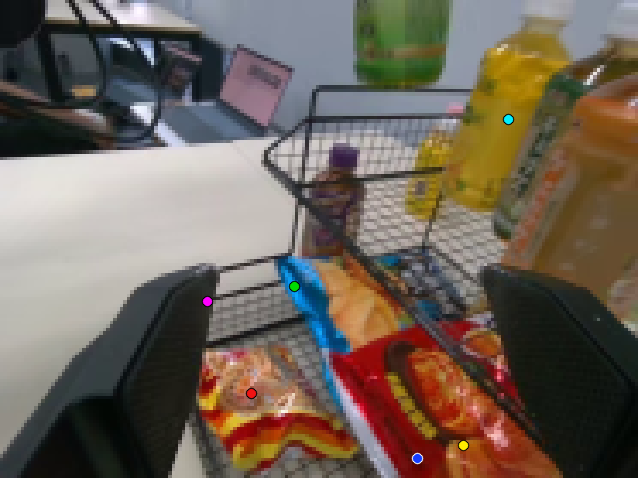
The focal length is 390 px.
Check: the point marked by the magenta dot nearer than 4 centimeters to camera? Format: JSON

{"estimate": false}

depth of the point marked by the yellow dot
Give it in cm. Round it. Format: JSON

{"estimate_cm": 22}

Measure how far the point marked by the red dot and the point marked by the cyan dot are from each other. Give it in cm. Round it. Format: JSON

{"estimate_cm": 26}

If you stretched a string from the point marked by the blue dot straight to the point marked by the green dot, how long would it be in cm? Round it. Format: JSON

{"estimate_cm": 16}

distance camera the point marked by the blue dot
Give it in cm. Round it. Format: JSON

{"estimate_cm": 23}

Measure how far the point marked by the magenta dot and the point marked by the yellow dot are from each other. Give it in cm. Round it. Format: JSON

{"estimate_cm": 20}

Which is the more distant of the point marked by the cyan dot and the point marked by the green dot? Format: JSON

{"estimate": "point marked by the green dot"}

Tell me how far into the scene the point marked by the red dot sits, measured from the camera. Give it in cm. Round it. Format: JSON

{"estimate_cm": 26}

